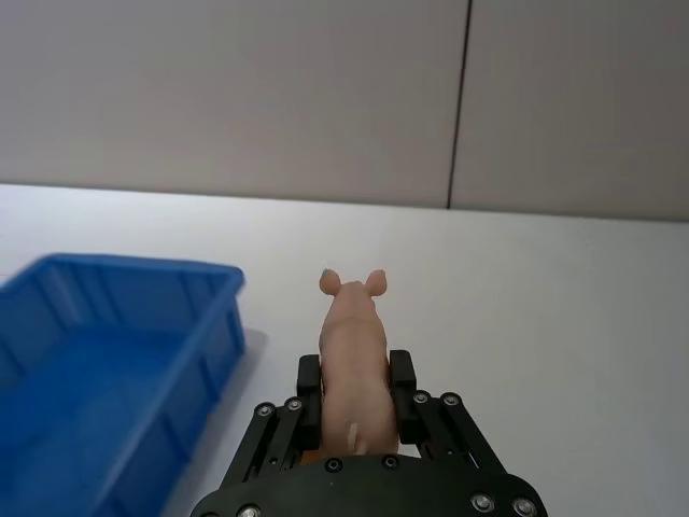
The pale pink doll near x=353, y=345 — depth (millimetres)? Tell me briefly. 165 mm, roughly.
Tell me the distance from the viewpoint to the box near x=220, y=322. In millimetres, please. Answer in a sentence. That's 288 mm.
how far apart the point at x=619, y=411 and the pale pink doll near x=353, y=345
In millimetres, please. Tell me briefly. About 240 mm apart.
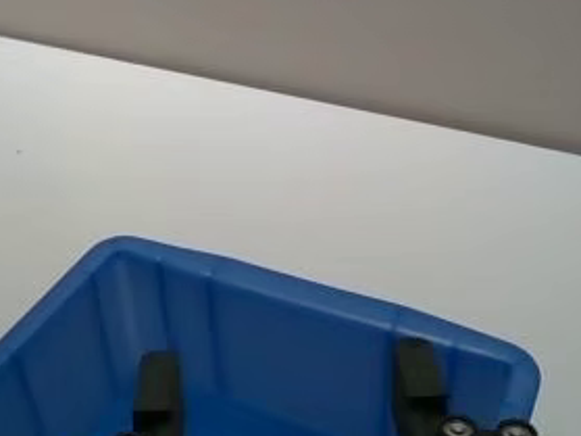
The point at x=238, y=199 — depth (millimetres)? Tell me briefly. 475 mm, roughly.
Tell me the distance from the viewpoint to the point at x=40, y=405. In millimetres, please. Answer in a sentence. That's 306 mm.
how far apart the point at x=238, y=199 and the point at x=417, y=366
In millimetres, please. Tell me briefly. About 316 mm apart.
